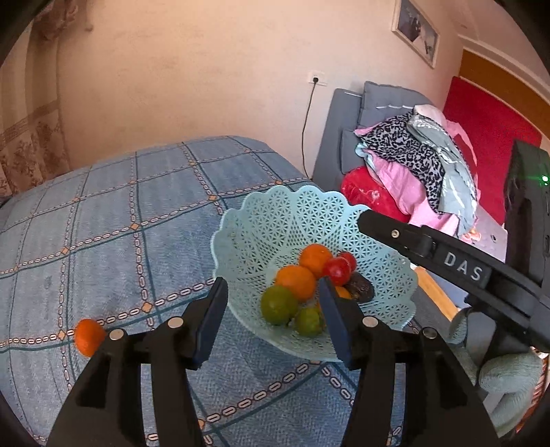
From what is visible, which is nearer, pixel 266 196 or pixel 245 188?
pixel 266 196

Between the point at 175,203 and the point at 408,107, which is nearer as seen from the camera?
the point at 175,203

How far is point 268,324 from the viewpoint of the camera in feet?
0.54

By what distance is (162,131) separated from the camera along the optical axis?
927 mm

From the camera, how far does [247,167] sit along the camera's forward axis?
0.39 meters

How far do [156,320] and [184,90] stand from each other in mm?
1082

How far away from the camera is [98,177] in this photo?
1.058 ft

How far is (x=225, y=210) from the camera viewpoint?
0.984 ft

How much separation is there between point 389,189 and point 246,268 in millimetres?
1249

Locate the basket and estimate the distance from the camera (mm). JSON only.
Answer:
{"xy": [275, 220], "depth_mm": 268}

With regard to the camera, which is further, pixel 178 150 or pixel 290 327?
pixel 178 150

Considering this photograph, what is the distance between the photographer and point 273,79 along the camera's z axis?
3.347 ft

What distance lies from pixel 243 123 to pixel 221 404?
4.189 ft

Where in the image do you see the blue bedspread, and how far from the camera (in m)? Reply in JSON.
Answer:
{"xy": [102, 241], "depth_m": 0.223}

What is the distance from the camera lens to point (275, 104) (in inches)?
45.18

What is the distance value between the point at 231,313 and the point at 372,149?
138.2cm

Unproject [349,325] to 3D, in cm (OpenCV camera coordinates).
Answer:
(3.1, 4.1, 7.6)

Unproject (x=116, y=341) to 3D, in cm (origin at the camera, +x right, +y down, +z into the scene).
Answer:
(-6.0, 4.4, 5.5)

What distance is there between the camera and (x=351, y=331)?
0.07 meters
